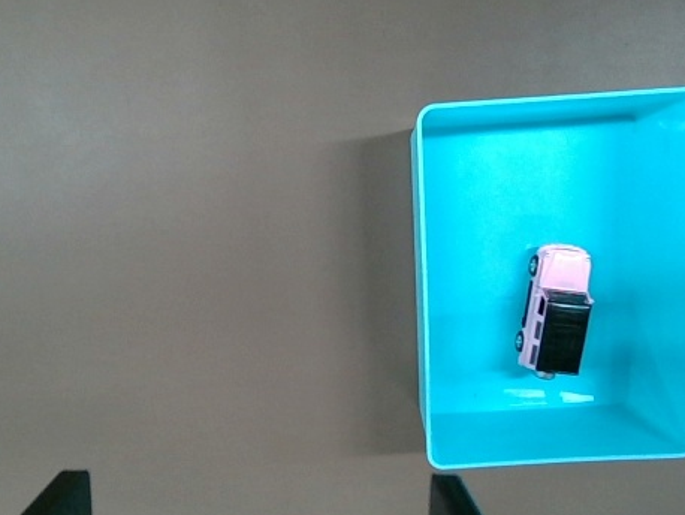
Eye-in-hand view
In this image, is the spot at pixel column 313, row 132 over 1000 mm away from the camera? no
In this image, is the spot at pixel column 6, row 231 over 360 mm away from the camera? yes
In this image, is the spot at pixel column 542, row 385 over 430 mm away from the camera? yes
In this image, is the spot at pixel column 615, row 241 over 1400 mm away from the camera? no
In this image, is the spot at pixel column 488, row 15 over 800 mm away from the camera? no
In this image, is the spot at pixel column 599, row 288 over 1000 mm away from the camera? no
